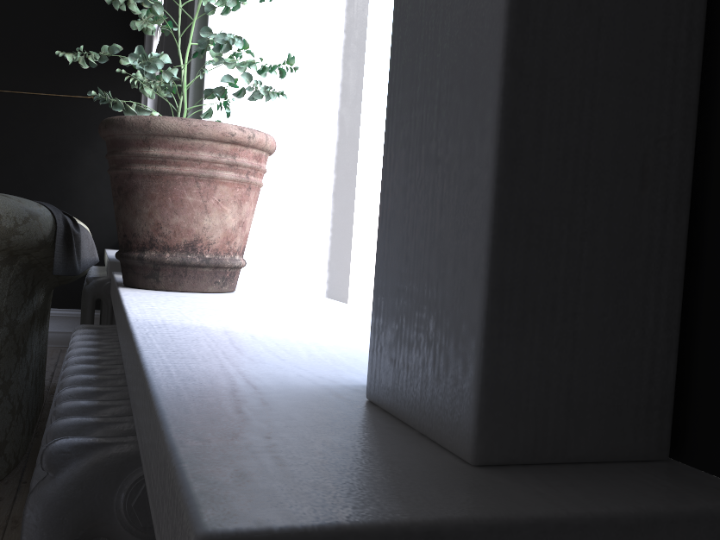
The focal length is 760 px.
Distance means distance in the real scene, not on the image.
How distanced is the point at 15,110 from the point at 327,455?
6.78 metres

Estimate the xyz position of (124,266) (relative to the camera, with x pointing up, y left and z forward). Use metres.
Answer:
(0.01, 0.49, 1.59)

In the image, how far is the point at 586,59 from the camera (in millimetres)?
427

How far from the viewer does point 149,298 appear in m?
1.37

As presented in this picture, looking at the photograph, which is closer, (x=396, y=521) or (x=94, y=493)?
(x=396, y=521)

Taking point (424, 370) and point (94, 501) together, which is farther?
point (94, 501)

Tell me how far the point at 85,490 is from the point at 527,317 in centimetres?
52

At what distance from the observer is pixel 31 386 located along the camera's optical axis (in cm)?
350

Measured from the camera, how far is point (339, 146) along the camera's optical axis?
7.02 ft

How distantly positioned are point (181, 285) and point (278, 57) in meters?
0.81

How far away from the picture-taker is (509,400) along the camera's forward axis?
1.38ft

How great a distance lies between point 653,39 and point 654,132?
0.05 m

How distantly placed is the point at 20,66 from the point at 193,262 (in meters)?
5.71

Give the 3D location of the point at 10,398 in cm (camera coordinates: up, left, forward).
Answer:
(-52, 140, 308)

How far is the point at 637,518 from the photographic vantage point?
1.19 ft

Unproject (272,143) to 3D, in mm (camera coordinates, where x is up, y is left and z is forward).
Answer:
(269, 185, 1627)

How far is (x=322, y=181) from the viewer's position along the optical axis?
2129 millimetres

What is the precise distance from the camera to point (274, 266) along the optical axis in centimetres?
210

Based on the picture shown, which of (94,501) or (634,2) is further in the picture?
(94,501)

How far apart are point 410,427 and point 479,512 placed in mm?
160

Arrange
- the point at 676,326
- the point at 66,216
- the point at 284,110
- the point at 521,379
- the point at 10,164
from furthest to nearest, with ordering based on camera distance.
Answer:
the point at 10,164, the point at 66,216, the point at 284,110, the point at 676,326, the point at 521,379

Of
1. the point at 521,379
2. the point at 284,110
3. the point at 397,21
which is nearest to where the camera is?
the point at 521,379

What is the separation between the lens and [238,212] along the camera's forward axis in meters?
1.59
